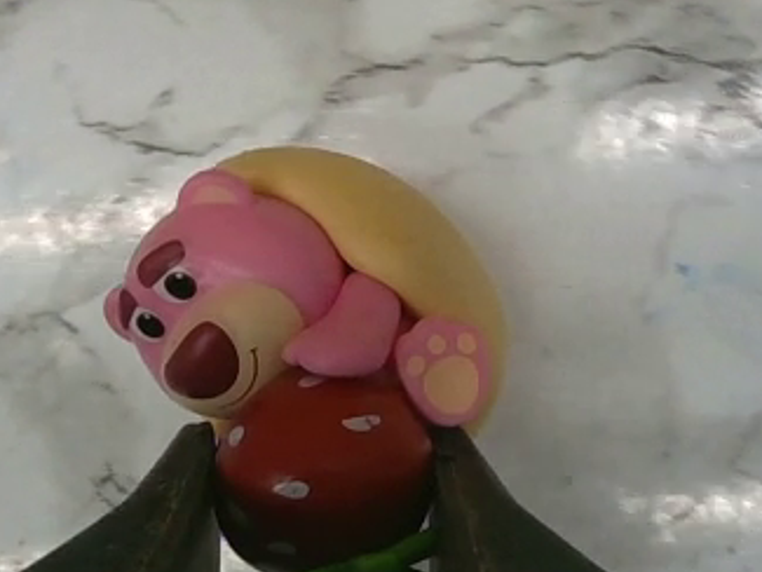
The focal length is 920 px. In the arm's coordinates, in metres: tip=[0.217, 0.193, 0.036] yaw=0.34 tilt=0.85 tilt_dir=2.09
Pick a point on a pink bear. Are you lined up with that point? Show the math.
Pink bear: pixel (237, 291)
Where the gripper would land if lowered straight down: (334, 452)
Offset right in the image ≈ -0.008 m
Offset up in the image ≈ 0.025 m
Image right, in the arm's axes = (cos(yaw), sin(yaw)) = (cos(0.34), sin(0.34)) = (0.943, 0.333)
Image up, in the arm's axes = (-sin(yaw), cos(yaw)) = (-0.333, 0.943)
Move = offset right · image right + offset up · image up = -0.008 · (0.943, 0.333) + 0.025 · (-0.333, 0.943) = (-0.016, 0.021) m
Goal = tip + move = (0.217, 0.193) + (-0.016, 0.021) = (0.201, 0.214) m
Distance to move = √((-0.016)² + 0.021²) = 0.026 m
Lined up (within 0.02 m)? 0.026 ≥ 0.02, so no
